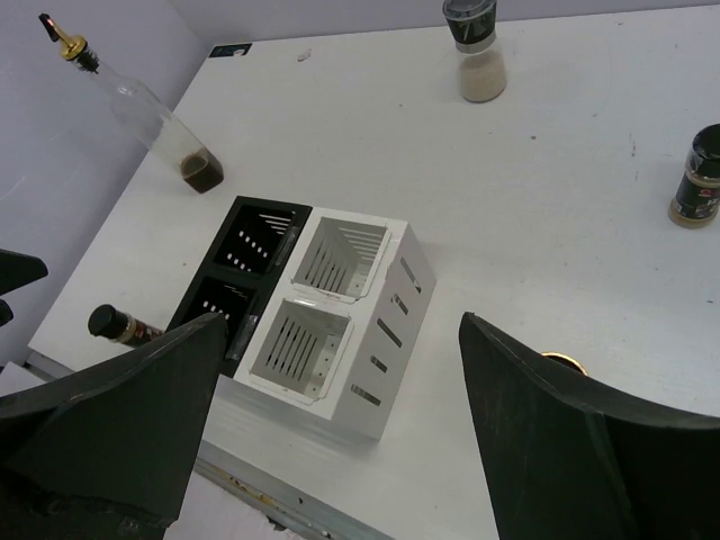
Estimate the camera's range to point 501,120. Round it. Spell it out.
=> fifty-eight centimetres
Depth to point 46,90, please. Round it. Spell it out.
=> seventy-two centimetres
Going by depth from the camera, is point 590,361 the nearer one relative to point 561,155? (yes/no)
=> yes
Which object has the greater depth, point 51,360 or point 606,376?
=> point 51,360
